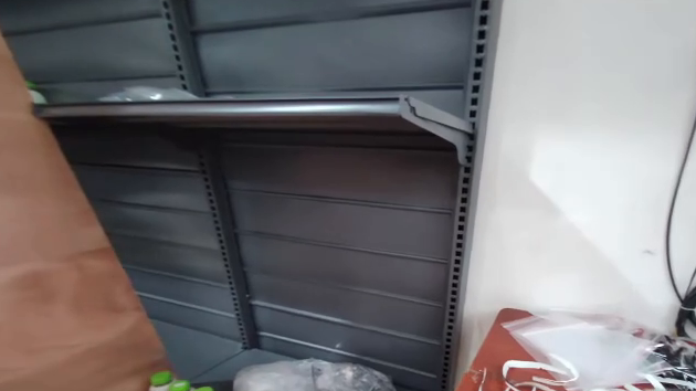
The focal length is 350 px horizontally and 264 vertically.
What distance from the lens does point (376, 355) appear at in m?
0.912

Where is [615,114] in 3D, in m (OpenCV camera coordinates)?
(0.449, -0.187, 0.560)

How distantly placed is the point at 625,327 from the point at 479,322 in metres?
0.339

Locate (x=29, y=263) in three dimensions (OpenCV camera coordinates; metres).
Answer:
(-0.614, 0.196, 0.846)

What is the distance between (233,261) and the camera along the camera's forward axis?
45.06 inches

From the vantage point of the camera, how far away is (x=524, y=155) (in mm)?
654

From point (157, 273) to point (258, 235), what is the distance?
0.512 metres

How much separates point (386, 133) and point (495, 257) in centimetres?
40.4

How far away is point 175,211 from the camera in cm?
117.7

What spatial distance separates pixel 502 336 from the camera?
57.4 cm

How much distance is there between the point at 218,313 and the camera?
125.5 cm

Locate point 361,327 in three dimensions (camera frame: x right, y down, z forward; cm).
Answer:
(2.9, 48.9, 93.2)

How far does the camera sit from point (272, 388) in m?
0.840

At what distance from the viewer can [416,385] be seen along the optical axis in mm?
848

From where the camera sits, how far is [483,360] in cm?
50.1

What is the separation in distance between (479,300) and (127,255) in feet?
3.997
